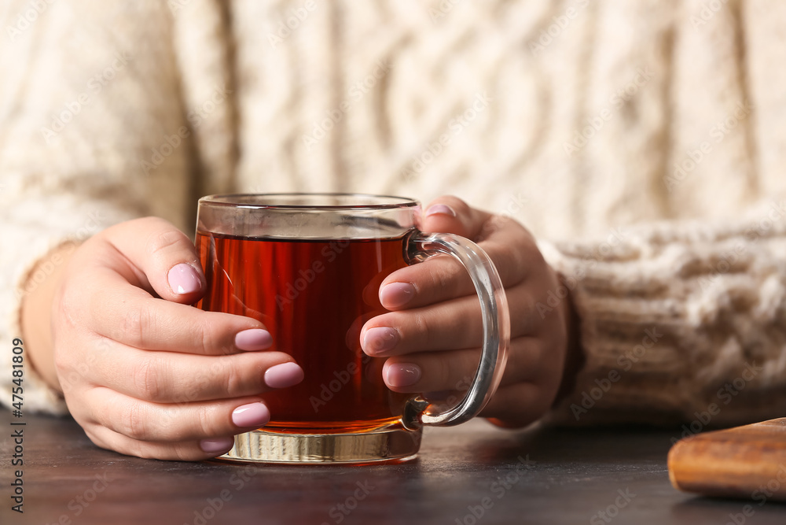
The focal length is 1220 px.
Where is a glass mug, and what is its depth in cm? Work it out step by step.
Location: (330, 312)
Opposite edges: (257, 196), (417, 449)
Size in pixels = sqrt((417 - 257)**2 + (449 - 196)**2) = 299 px
True size ~ 10.6 cm
Depth = focal length * true size / size in pixels = 1220 * 10.6 / 299 = 43.3 cm
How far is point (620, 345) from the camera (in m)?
0.563
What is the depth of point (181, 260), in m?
0.443
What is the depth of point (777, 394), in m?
0.591
